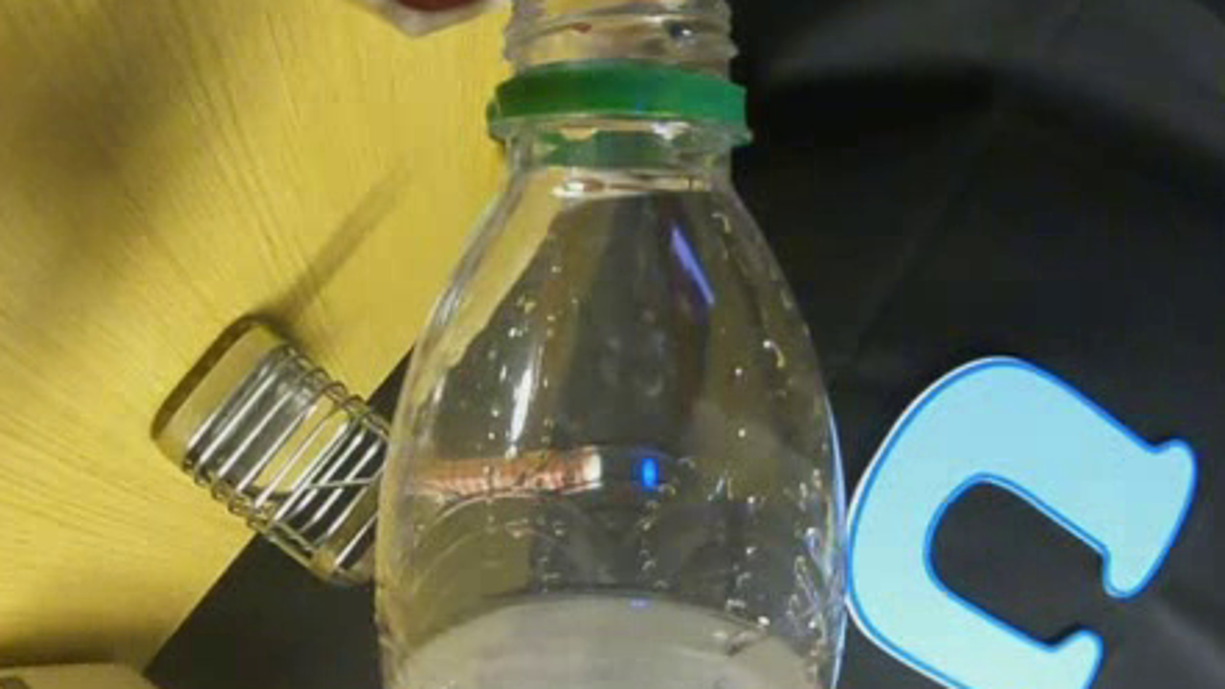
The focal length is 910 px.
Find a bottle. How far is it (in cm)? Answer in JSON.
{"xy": [609, 479], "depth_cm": 9.6}
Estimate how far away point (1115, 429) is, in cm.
76.6
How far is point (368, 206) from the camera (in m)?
0.44
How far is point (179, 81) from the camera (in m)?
0.25
